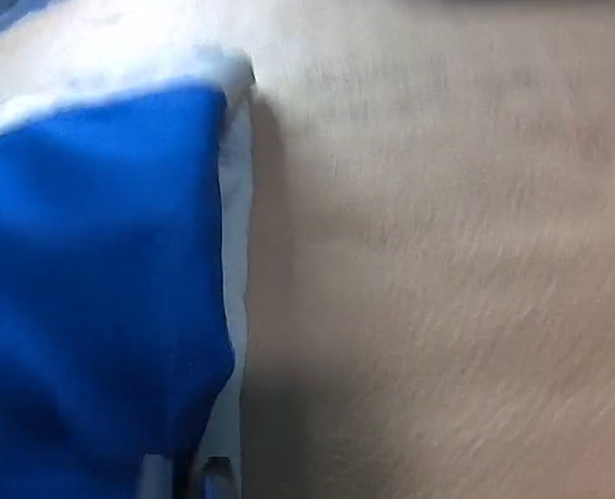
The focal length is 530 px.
Relative to the camera, the spot at <607, 269> sits at a depth of 174 mm.
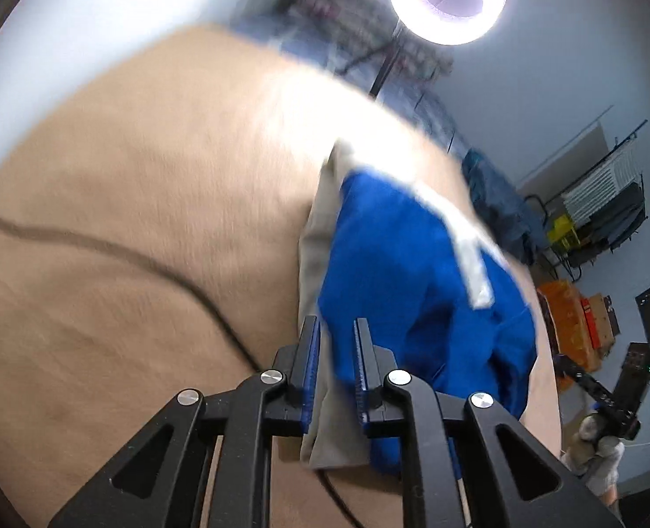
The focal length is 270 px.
Relative to the camera, the spot at <436, 130> sits at a depth of 741 mm.
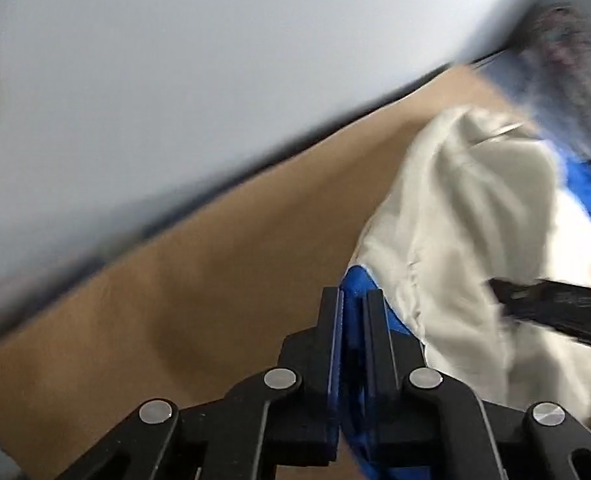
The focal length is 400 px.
Relative to the camera, the spot at <251, 32> sits at a depth of 170 mm.
